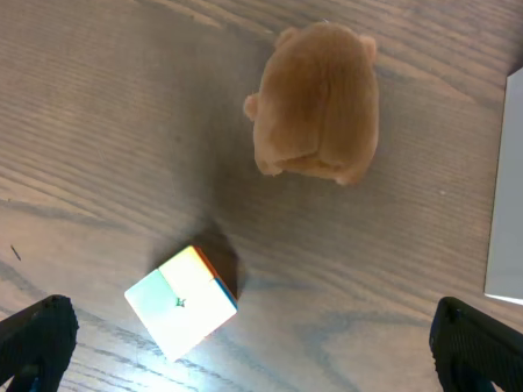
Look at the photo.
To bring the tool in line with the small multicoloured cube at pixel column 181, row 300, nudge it left.
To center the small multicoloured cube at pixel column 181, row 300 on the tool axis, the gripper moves 0.039 m to the left and 0.089 m down.
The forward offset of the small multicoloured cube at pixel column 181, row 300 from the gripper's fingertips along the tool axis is 0.100 m.
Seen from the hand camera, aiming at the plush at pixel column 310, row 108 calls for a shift up.
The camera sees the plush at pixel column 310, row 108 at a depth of 0.228 m.
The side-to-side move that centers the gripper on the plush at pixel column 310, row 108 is 0.038 m to the right.
